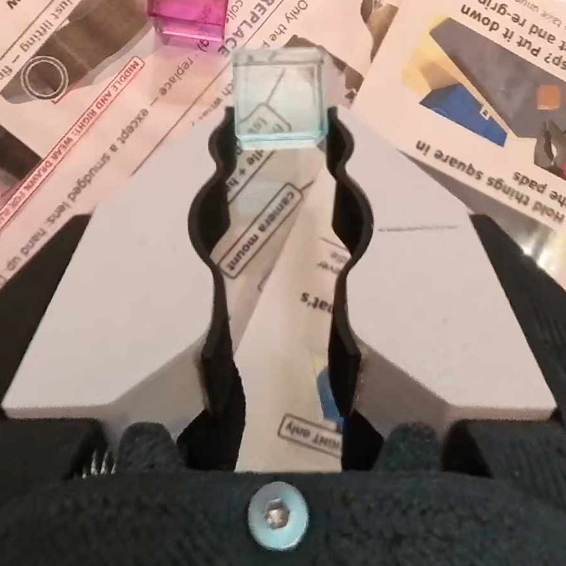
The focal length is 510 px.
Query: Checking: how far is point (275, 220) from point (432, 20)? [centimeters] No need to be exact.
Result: 9 centimeters
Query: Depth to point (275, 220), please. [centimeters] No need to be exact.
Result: 19 centimeters
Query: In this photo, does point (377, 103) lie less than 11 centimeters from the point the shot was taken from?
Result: no
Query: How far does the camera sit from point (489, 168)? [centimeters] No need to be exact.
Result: 19 centimeters
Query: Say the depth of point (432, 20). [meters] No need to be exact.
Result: 0.17 meters
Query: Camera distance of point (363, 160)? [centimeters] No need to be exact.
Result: 11 centimeters
